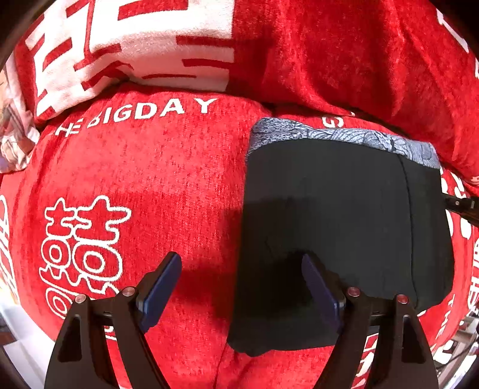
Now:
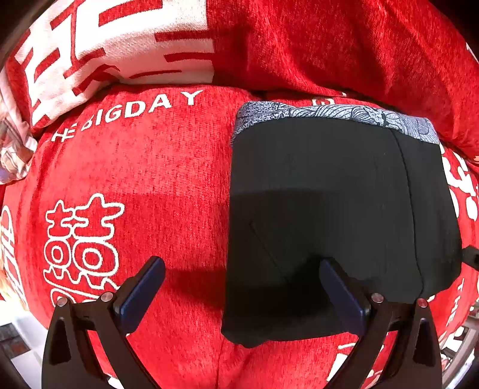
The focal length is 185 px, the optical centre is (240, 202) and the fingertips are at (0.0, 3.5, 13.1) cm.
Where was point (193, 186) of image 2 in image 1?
[203, 197]
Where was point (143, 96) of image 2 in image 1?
[155, 99]
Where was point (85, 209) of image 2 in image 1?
[88, 210]
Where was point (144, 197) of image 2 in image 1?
[152, 204]
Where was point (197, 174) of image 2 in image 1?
[208, 185]
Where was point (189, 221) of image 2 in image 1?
[198, 231]
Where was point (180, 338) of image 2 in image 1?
[182, 346]
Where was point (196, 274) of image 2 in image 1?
[202, 284]
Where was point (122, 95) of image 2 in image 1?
[132, 95]
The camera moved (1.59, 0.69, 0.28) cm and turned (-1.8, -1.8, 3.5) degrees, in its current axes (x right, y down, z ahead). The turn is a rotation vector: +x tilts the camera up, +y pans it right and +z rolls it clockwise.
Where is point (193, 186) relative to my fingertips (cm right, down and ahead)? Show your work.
In image 1: (203, 197)
Lens distortion: small
Corrected for the turn = (203, 197) rotated by (1.8, 1.8, -3.5) degrees = (209, 193)
Disparity in x = 209 - 193 = 16 px
Pixels from centre = 209 - 240 = -31 px
Depth = (focal length * move right - pixels from centre * move ahead) / disparity = (185 * 1.59 - (-31) * 0.28) / 16 = (294.15 - (-8.68)) / 16 = 302.83 / 16 = 18.9 cm
Right of the camera ~ -5.0 cm
Down from the camera ~ -1.7 cm
Offset = (right, down, depth) - fingertips = (-5.0, -1.7, 18.9) - (0.0, 3.5, 13.1) = (-5.0, -5.2, 5.8) cm
If I closed now, would that point be between the fingertips? no
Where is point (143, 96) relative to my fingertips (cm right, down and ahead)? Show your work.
In image 1: (155, 99)
Lens distortion: too large to triangulate
Depth by eye ~ 19.8 cm
Right of the camera ~ -13.4 cm
Down from the camera ~ -14.6 cm
Offset = (right, down, depth) - fingertips = (-13.4, -14.6, 19.8) - (0.0, 3.5, 13.1) = (-13.4, -18.1, 6.7) cm
If I closed now, would that point be between the fingertips? no
